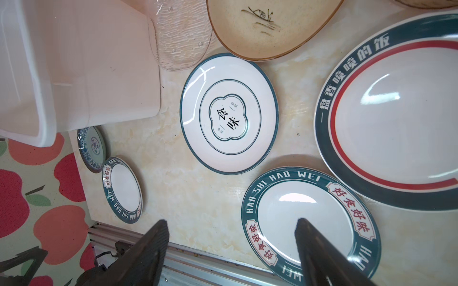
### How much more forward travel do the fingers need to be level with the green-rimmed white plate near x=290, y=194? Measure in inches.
About 4.6 in.

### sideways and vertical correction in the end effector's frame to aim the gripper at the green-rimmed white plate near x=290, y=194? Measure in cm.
You'd move 9.1 cm to the right and 9.4 cm down.

